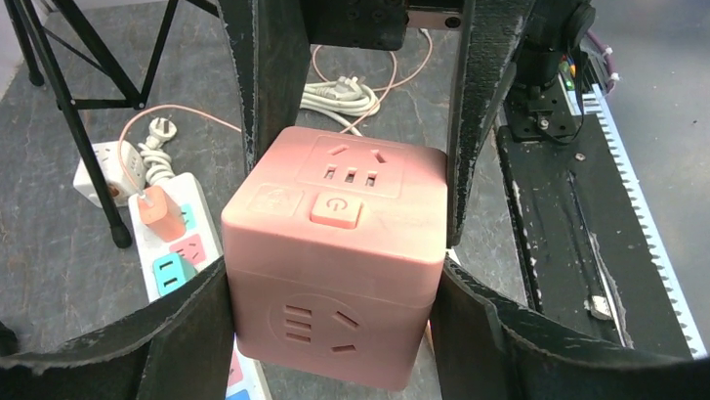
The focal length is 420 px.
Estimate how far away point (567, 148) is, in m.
0.473
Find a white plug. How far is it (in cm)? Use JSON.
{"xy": [122, 189], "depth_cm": 47.6}
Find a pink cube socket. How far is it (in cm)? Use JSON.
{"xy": [335, 212], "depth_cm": 11.0}
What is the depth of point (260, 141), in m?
0.137
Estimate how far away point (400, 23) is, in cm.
15.7
